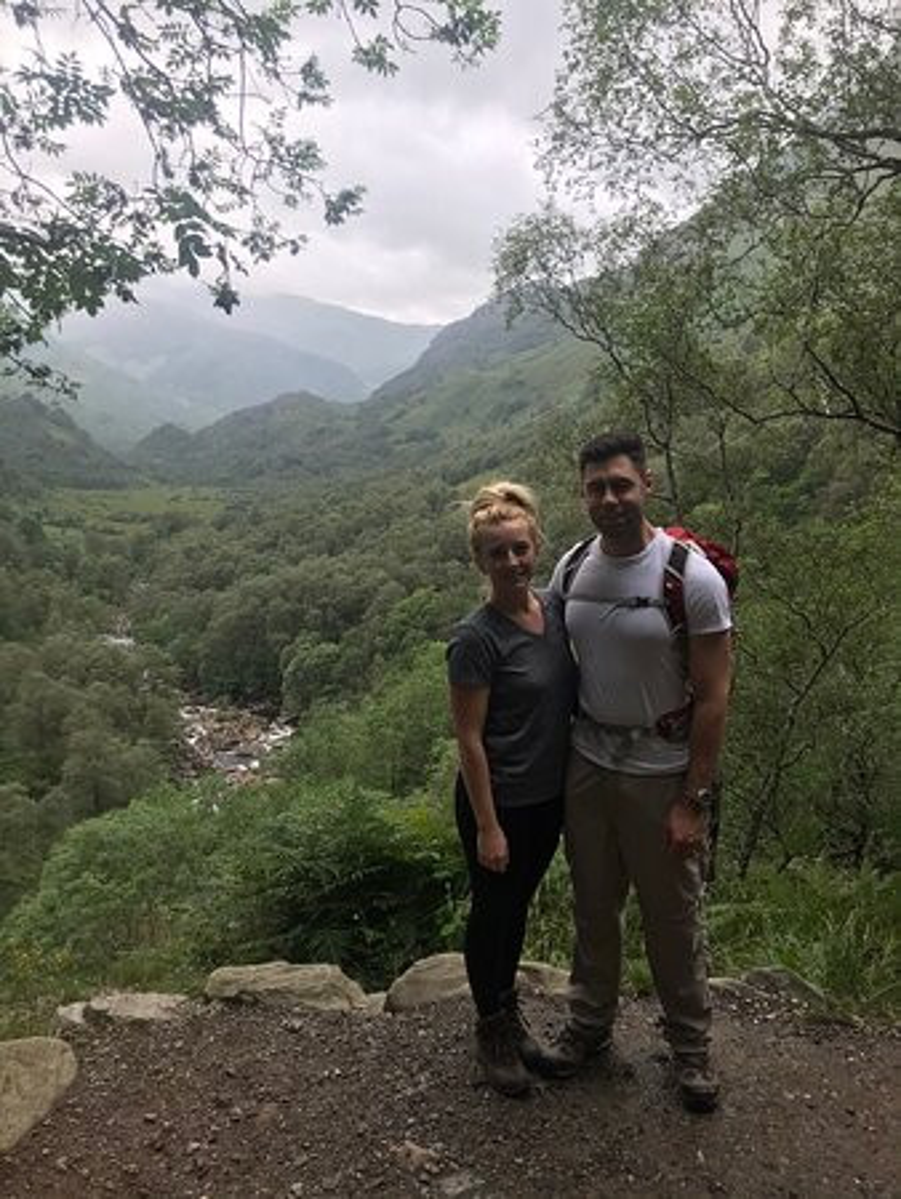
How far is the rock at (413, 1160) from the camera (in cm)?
349.4
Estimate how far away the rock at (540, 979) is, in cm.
492.8
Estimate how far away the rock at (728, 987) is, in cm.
475.0
